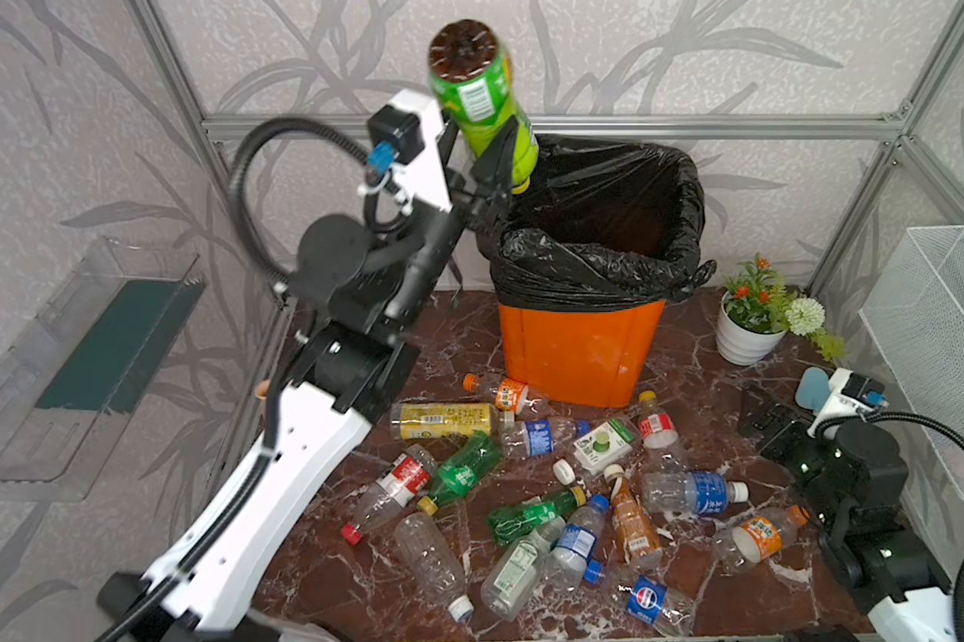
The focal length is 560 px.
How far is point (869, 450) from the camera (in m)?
0.551
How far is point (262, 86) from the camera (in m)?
0.919
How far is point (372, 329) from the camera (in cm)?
43.6
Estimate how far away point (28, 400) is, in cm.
65.4
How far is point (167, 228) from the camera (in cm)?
90.2
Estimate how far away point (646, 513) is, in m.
0.866
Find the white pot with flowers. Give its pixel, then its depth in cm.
(757, 309), 100.5 cm
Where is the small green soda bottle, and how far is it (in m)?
(506, 524), 0.837 m
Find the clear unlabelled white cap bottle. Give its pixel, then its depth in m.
(429, 556), 0.816 m
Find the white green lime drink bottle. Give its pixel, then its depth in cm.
(610, 440), 95.6 cm
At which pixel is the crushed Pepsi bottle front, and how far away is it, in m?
(657, 605), 0.771 m
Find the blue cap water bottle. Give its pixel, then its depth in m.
(566, 562), 0.817 m
